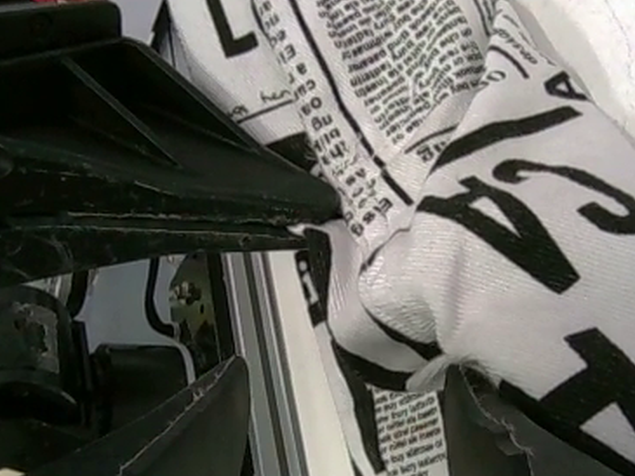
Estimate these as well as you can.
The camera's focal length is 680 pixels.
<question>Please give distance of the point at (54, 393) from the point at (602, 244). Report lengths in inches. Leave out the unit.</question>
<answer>10</answer>
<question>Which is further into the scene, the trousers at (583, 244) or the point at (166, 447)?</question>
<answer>trousers at (583, 244)</answer>
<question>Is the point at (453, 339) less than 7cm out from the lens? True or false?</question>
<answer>False.</answer>
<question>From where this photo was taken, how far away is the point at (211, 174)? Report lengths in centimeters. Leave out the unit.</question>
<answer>18</answer>
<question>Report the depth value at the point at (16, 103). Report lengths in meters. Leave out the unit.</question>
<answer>0.18</answer>
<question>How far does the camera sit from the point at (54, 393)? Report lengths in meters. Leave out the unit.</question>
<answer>0.31</answer>
